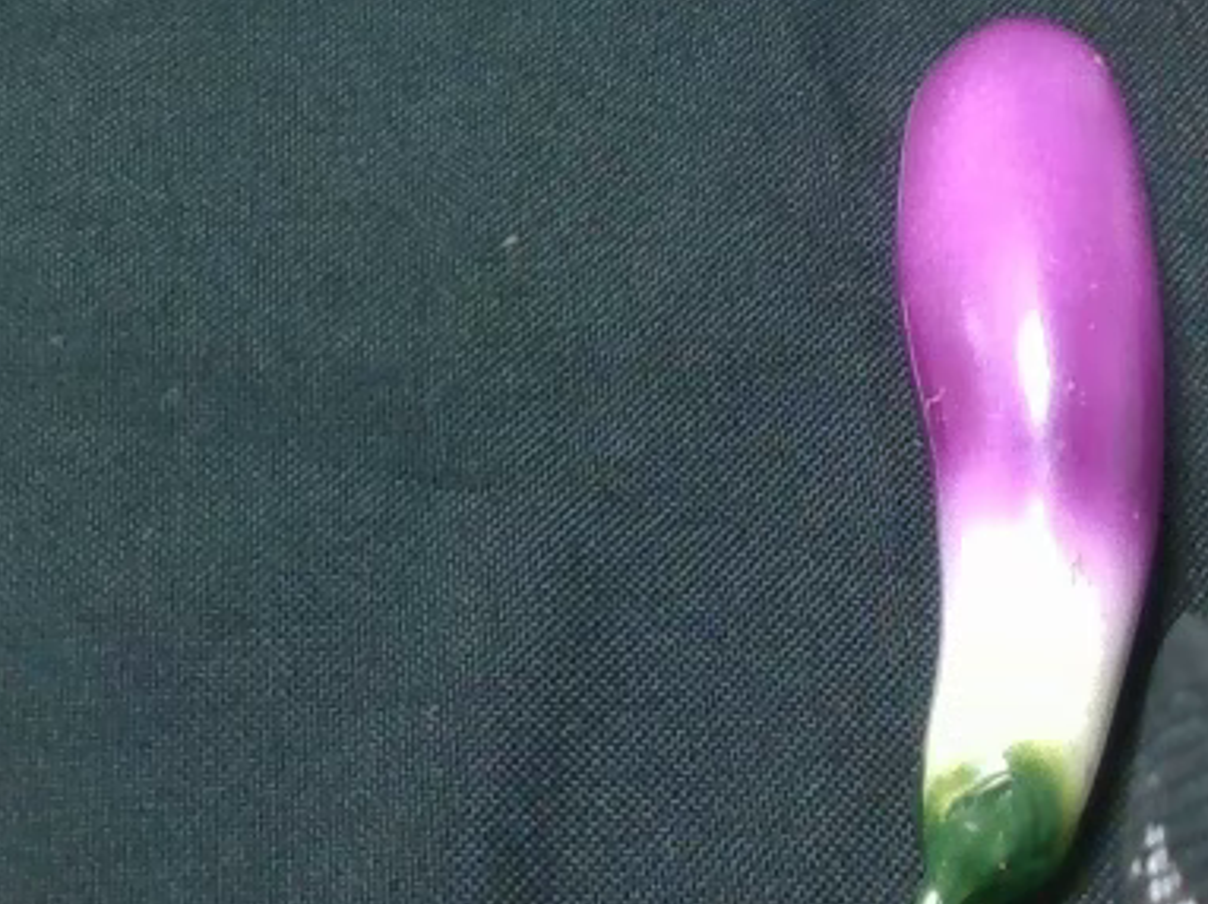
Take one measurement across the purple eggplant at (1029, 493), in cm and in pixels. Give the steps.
Physical size ~ 17.8 cm
Opposite edges: (1026, 896), (1033, 24)
Apparent size = sqrt((1033 - 1026)**2 + (896 - 24)**2) = 872 px
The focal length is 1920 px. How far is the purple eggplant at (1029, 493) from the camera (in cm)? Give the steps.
Depth = focal length * physical size / apparent size = 1920 * 17.8 / 872 = 39.2 cm
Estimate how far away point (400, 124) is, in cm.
43.9
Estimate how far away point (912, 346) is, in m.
0.385
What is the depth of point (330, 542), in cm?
38.5
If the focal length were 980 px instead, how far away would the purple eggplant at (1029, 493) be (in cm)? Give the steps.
Depth = focal length * physical size / apparent size = 980 * 17.8 / 872 = 20.0 cm
